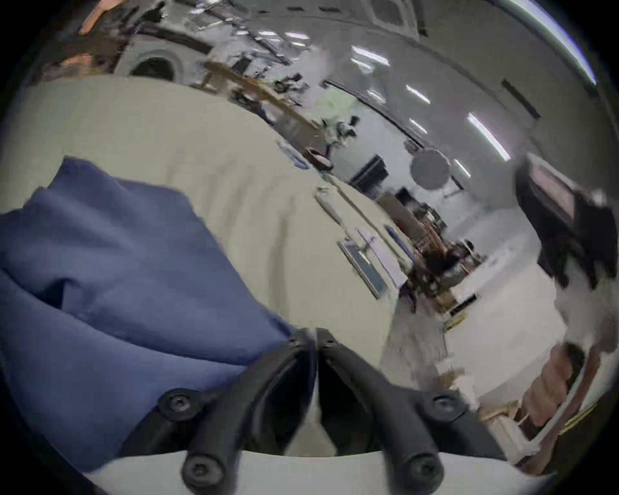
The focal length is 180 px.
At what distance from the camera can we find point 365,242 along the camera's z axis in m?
0.498

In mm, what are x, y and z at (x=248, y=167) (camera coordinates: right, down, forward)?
(-126, -167, 343)

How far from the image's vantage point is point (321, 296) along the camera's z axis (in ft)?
0.811

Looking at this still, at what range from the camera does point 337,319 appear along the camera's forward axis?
239mm

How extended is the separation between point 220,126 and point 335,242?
437 mm

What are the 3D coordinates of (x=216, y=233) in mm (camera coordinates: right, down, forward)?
(-105, -16, 190)

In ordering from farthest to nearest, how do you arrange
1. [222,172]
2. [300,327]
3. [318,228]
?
[318,228], [222,172], [300,327]

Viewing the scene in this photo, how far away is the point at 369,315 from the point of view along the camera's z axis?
29.7 centimetres

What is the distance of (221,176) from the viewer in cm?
25.7

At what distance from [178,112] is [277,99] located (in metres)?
1.449

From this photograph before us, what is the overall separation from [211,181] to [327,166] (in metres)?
3.948

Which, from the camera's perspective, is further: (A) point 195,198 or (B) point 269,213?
(B) point 269,213

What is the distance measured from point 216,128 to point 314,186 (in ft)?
1.133

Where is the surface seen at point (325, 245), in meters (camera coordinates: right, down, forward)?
(0.030, -0.006, 0.352)

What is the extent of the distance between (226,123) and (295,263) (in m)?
0.494

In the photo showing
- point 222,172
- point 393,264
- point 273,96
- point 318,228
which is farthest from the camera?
point 273,96

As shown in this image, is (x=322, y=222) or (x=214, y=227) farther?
(x=322, y=222)

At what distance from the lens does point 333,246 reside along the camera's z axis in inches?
14.63

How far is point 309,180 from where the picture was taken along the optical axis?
0.583m

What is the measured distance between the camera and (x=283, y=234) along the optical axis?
0.911ft

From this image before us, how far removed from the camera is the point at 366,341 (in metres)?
0.245

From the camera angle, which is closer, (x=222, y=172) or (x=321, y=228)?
(x=222, y=172)

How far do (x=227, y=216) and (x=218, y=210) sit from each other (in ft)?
0.047
